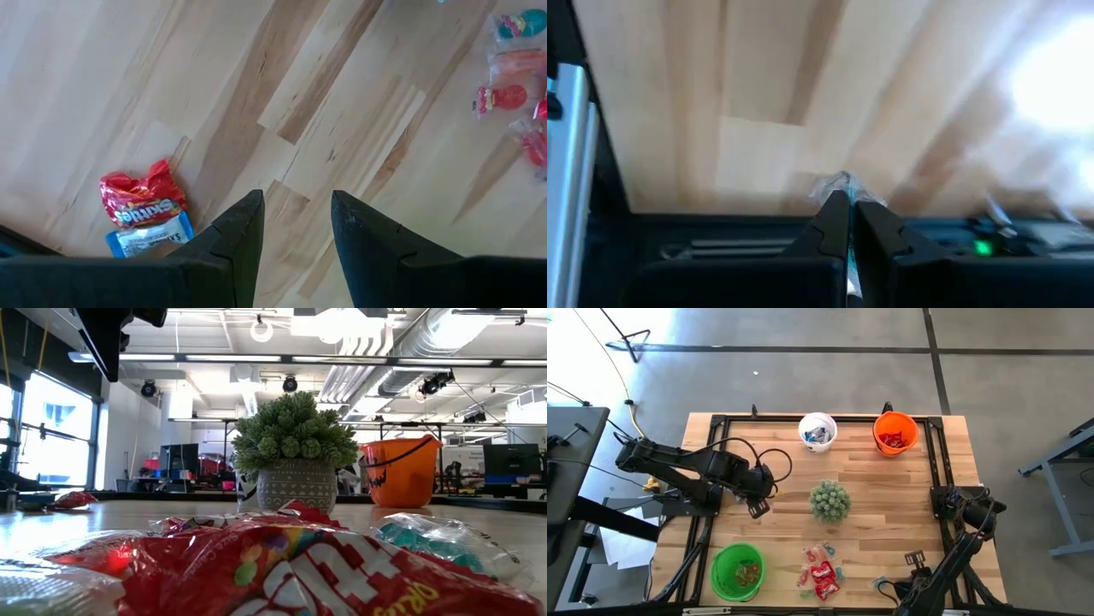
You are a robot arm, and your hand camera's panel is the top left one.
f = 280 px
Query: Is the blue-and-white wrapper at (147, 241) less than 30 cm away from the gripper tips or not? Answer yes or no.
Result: yes
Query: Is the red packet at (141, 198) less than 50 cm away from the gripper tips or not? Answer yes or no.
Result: yes
